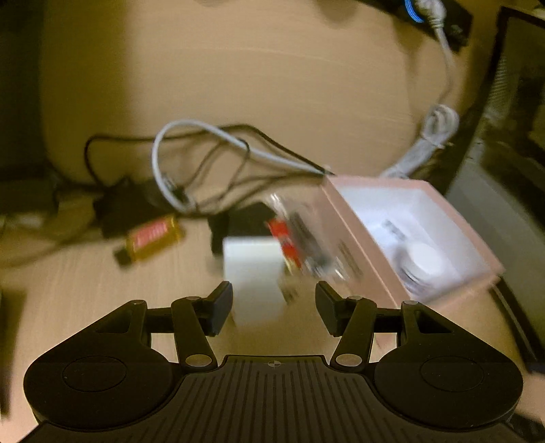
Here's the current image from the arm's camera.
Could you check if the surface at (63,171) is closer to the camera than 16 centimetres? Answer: No
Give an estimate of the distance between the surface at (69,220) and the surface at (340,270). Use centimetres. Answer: About 35.3 centimetres, straight-line.
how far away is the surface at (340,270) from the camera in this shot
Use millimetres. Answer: It's 277 millimetres away.
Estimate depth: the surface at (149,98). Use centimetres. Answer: 25.8 centimetres.
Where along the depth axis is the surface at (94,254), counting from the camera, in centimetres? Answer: Roughly 23.5 centimetres from the viewpoint.
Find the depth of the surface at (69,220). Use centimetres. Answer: About 25.9 centimetres.
